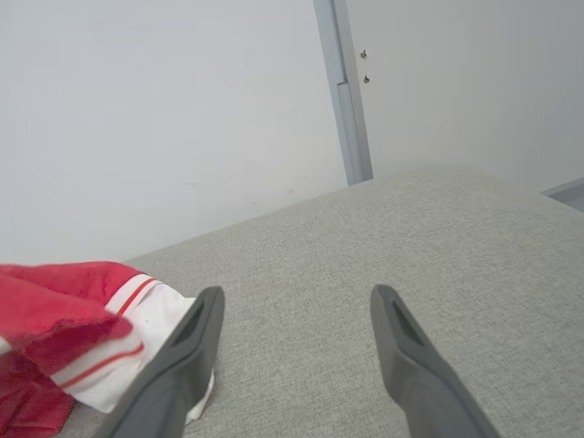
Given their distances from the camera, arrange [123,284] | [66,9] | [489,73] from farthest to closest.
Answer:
[489,73]
[66,9]
[123,284]

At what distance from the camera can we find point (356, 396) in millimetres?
198

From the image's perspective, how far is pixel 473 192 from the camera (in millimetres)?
378

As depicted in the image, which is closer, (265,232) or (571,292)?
(571,292)

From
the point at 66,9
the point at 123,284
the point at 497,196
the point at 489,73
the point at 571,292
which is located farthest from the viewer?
the point at 489,73

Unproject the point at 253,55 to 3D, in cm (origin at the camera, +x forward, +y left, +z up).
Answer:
(52.9, 5.6, 23.7)

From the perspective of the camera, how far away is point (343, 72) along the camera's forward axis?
2.014ft

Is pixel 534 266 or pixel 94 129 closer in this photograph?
pixel 534 266

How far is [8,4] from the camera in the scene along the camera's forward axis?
0.434 metres

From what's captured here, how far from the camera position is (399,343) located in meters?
0.087

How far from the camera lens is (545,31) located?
66.2cm

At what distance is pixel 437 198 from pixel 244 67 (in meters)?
0.336

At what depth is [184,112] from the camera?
0.534 m

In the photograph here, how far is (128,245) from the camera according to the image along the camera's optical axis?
584 millimetres

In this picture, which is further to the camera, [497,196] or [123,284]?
[497,196]

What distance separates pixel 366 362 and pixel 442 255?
4.78 inches

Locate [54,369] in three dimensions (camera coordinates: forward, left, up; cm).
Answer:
(19.9, 13.7, -8.7)

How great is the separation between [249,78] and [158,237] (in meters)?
0.290

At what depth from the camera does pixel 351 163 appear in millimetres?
676

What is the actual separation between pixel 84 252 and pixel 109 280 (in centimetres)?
34.5

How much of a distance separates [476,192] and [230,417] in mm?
320

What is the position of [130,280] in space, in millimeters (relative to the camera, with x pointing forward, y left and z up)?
(281, 129, -49)

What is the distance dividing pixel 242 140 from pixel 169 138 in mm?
110
